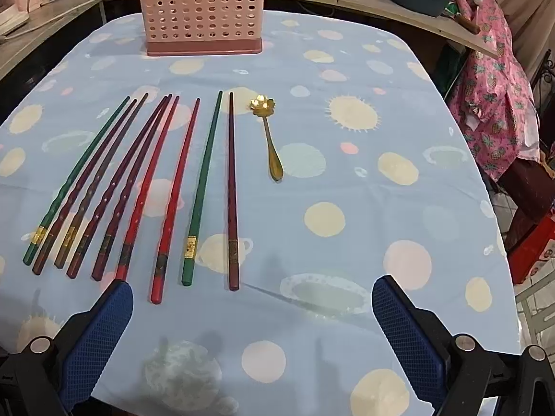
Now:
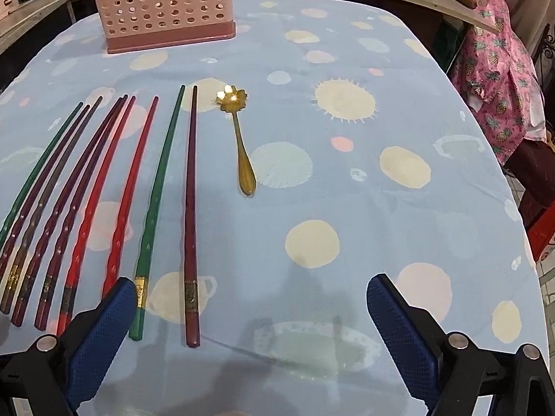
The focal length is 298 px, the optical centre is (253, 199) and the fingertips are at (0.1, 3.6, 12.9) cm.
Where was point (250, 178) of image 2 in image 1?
[278, 169]
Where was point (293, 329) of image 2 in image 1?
[310, 279]
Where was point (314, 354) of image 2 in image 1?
[326, 299]
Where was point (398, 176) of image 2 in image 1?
[392, 175]
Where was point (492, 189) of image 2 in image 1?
[470, 191]
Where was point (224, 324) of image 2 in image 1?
[258, 273]
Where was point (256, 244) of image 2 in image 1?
[283, 217]
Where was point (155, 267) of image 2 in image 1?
[203, 230]
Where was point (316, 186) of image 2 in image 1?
[328, 178]
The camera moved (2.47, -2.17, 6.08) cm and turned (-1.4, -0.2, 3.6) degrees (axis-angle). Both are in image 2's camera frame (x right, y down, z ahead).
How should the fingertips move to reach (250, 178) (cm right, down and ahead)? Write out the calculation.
In image 1: (278, 169)
Lens distortion: small
Corrected for the turn = (278, 169) rotated by (1.4, 0.2, -3.6) degrees = (277, 160)
Disparity in x = 277 − 250 = 27 px
Pixels from centre = 277 − 253 = 24 px
Depth = (focal length × move right − pixels from centre × move ahead) ÷ disparity = (298 × 2.47 − 24 × 6.08) ÷ 27 = (736.06 − 145.92) ÷ 27 = 590.14 ÷ 27 = 21.9 cm
Right of the camera = (x − centre x) × depth ÷ focal length = (250 − 253) × 21.9 ÷ 298 = -0.2 cm
Down from the camera = (y − centre y) × depth ÷ focal length = (178 − 199) × 21.9 ÷ 298 = -1.5 cm
From the fingertips = (right, down, depth) − fingertips = (-0.2, -1.5, 21.9) − (0.1, 3.6, 12.9) = (-0.3, -5.1, 9.0) cm
Would the fingertips close on that exact spot? no
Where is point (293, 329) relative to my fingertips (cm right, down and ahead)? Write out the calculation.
In image 1: (310, 279)
Lens distortion: too large to triangulate
Depth ≈ 15.8 cm
Right of the camera ≈ 2.3 cm
Down from the camera ≈ 7.4 cm
From the fingertips = (right, down, depth) − fingertips = (2.3, 7.4, 15.8) − (0.1, 3.6, 12.9) = (2.2, 3.8, 2.9) cm
Would the fingertips close on that exact spot? no
